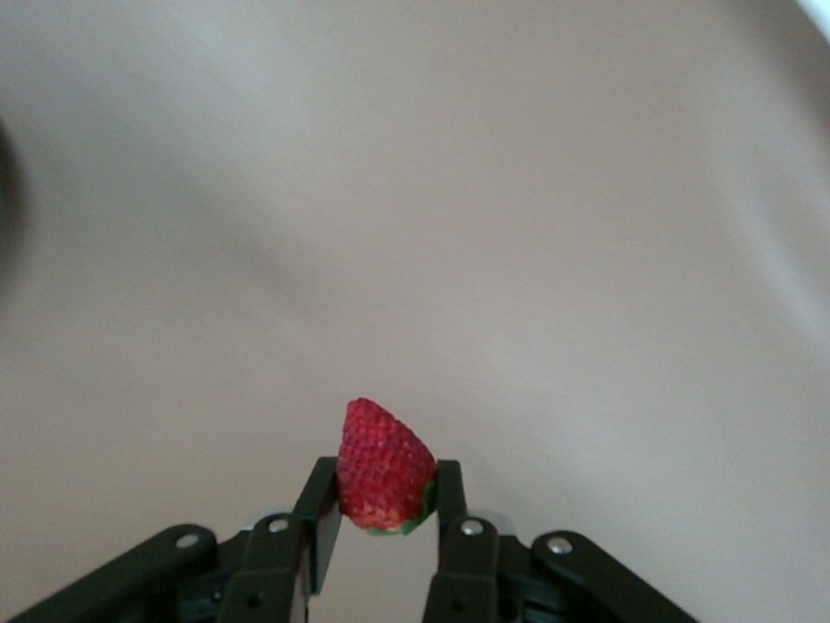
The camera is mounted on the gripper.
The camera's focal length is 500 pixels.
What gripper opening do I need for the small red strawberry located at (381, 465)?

Around 0.030 m.

